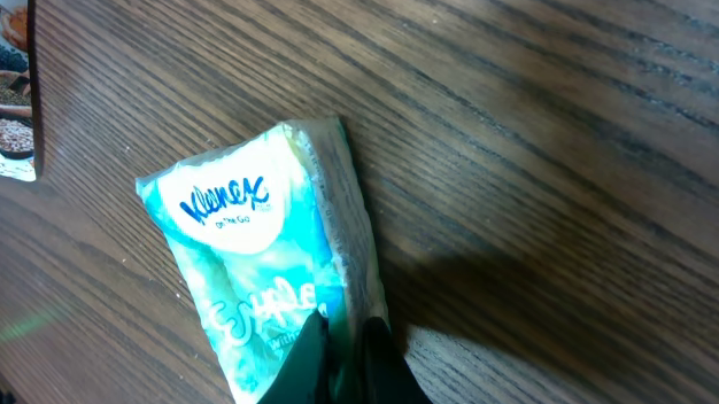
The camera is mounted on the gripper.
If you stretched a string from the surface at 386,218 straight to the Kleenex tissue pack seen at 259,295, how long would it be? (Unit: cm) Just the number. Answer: 3.8
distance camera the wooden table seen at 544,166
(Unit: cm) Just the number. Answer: 7.8
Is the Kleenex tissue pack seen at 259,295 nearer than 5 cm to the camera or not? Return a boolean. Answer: false
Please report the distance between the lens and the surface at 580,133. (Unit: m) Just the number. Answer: 0.074
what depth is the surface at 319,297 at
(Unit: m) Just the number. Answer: 0.084
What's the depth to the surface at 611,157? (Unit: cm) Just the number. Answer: 7.3
